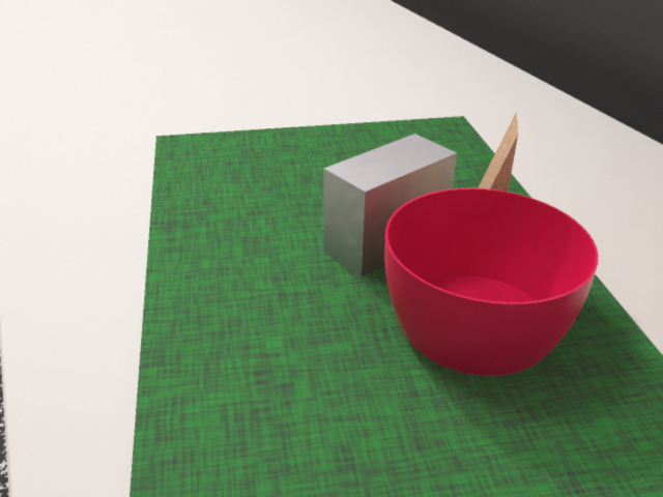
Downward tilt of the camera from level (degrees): 34
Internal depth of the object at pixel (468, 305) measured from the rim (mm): 78
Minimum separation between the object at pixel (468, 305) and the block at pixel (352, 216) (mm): 27
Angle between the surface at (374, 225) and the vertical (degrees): 0
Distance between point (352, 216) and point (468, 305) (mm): 161
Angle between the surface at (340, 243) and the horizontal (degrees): 90
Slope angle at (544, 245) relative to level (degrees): 81
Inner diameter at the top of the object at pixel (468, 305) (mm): 150
